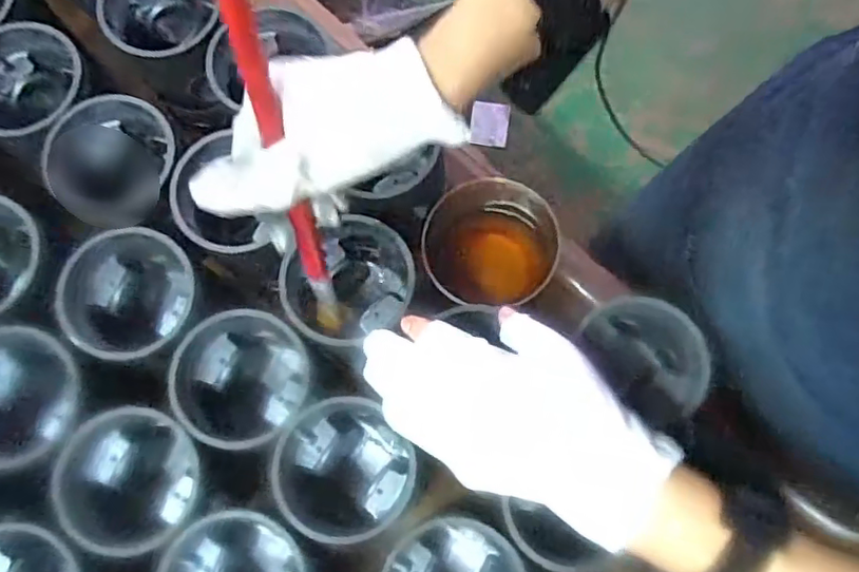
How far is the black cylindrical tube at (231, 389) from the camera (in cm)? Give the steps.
Endpoints: (167, 380), (313, 380)
Actual size ≈ 10.1 cm
Apparent size = 313 - 167 = 146 px
Focal length ≈ 620 px
Depth = focal length · actual size / apparent size = 620 · 10.1 / 146 = 42.9 cm
